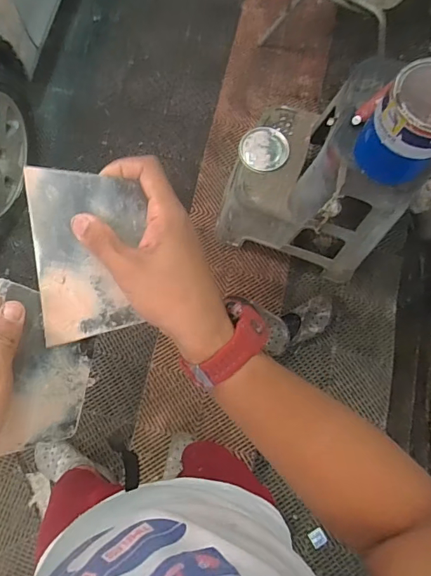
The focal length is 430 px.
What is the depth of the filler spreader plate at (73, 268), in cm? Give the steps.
Edges: (53, 168), (75, 341)
Real size ≈ 14.4 cm
Apparent size = √((75 − 53)² + (341 − 168)²) = 174 px
Distance = focal length × real size / apparent size = 430 × 14.4 / 174 = 35.6 cm
